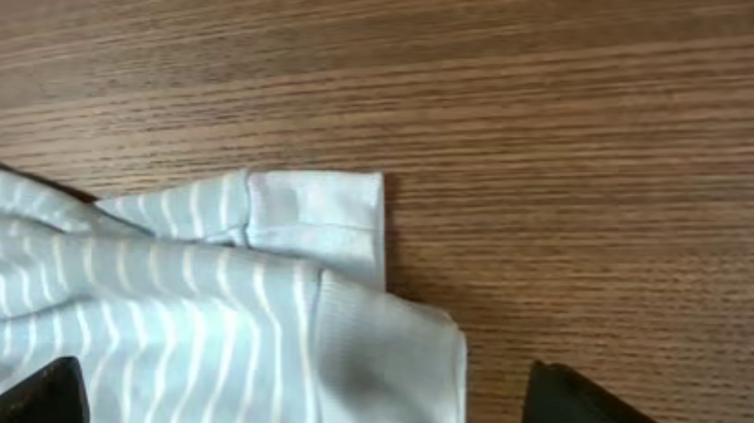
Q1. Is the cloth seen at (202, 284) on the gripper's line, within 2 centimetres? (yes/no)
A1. no

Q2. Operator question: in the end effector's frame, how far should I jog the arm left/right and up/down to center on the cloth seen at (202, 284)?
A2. It's 3.3 centimetres left and 2.5 centimetres down in the gripper's frame.

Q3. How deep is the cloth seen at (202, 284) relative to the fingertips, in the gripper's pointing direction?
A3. I'd say 6.3 centimetres.

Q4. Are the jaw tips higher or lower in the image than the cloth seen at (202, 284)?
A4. The jaw tips are lower in the image.

